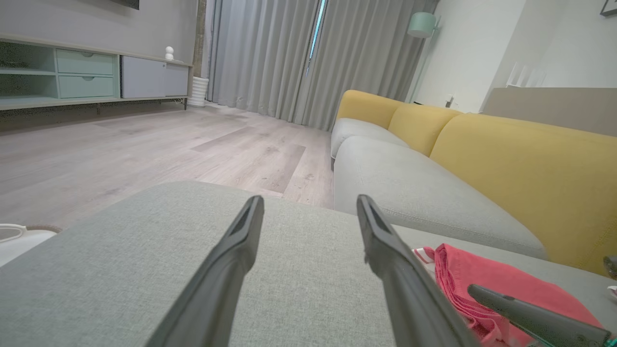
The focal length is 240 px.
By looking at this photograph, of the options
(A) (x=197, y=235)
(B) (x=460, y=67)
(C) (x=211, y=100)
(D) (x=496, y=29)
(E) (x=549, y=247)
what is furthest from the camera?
(C) (x=211, y=100)

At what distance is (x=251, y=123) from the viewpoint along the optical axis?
2832 mm

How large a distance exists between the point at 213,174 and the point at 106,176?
1.553ft

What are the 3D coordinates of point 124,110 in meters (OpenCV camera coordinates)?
(-1.673, -0.676, 2.103)

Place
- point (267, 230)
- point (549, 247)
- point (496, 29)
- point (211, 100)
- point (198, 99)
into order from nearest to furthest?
1. point (267, 230)
2. point (549, 247)
3. point (496, 29)
4. point (198, 99)
5. point (211, 100)

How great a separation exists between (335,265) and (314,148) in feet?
7.17

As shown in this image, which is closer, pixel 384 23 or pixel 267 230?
pixel 267 230

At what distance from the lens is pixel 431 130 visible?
5.387 ft

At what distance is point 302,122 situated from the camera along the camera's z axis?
362.7cm

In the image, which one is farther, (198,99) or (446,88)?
(198,99)

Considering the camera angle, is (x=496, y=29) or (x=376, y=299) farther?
(x=496, y=29)

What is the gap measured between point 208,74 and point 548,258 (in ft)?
13.24

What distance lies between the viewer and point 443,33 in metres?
2.60

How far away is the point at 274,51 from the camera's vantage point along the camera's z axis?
3336mm

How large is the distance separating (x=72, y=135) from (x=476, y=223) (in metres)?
2.02

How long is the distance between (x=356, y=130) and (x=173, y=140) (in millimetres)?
1352

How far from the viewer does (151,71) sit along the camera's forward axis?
6.468ft

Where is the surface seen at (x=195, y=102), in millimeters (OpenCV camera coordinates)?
(-1393, -1018, 2915)

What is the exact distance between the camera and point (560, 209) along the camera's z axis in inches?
26.33

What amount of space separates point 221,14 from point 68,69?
2.53m

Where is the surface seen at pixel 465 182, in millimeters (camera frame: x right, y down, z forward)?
(710, -7, 1050)

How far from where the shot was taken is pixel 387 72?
3.31 meters

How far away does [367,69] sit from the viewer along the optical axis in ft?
10.89
